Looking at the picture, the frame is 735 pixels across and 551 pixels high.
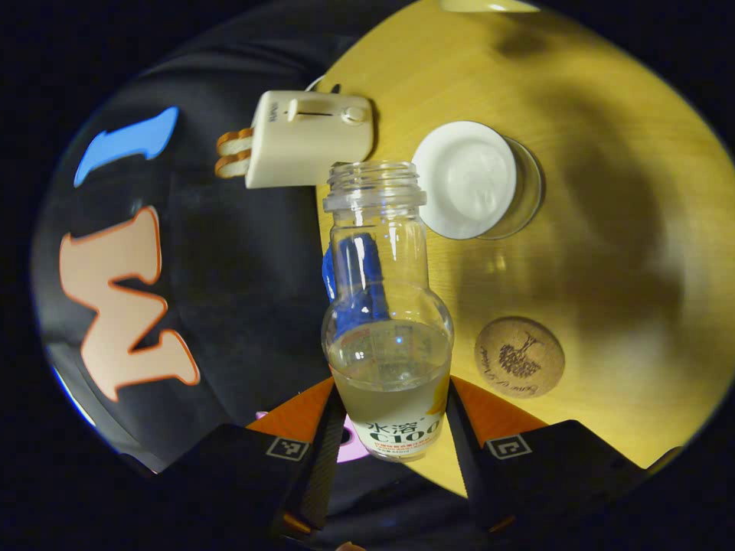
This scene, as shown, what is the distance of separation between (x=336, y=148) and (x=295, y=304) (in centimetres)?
35.3

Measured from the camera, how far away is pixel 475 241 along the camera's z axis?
191mm

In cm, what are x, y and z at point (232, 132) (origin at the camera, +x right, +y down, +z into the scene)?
(-20.4, -23.1, 25.6)

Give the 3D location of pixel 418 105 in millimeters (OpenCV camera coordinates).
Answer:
(49, -218, 207)

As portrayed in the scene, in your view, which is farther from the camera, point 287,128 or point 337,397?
point 287,128

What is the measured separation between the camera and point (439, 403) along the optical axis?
99 millimetres

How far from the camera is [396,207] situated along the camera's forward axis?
0.080 m

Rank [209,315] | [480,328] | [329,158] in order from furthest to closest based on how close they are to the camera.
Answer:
1. [209,315]
2. [329,158]
3. [480,328]

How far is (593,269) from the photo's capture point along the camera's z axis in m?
0.107

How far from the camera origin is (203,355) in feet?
1.225

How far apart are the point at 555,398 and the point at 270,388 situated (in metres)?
0.508

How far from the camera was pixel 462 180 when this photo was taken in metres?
0.146

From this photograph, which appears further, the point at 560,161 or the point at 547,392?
the point at 547,392

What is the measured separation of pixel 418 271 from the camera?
0.296 feet

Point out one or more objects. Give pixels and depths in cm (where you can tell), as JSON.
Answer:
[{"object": "clear water bottle", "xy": [388, 307]}, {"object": "white teacup", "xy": [471, 177], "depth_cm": 14.1}, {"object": "round cork coaster", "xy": [519, 357], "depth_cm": 16.7}]

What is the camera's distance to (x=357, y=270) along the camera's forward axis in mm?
87

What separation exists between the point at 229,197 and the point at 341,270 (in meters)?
0.448

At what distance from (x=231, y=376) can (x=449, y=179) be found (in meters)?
0.520
